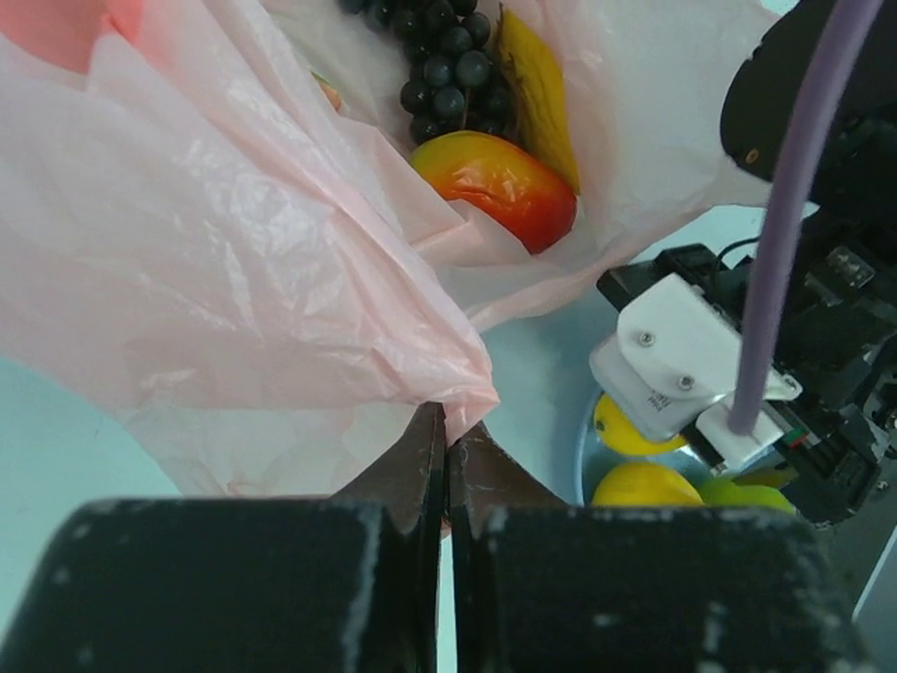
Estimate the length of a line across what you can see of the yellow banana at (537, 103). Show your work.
Real span ≈ 3.0 cm
Edge pixels: (516, 109), (564, 96)
Apparent span = sqrt((564 - 516)^2 + (109 - 96)^2) = 50 px
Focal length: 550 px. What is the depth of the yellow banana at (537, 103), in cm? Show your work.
Distance from the camera = focal length * real span / apparent span = 550 * 3.0 / 50 = 33.0 cm
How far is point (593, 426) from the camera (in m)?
0.37
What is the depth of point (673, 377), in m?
0.18
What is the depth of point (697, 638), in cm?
3.0
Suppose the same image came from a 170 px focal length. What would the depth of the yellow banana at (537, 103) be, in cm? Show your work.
Distance from the camera = focal length * real span / apparent span = 170 * 3.0 / 50 = 10.2 cm
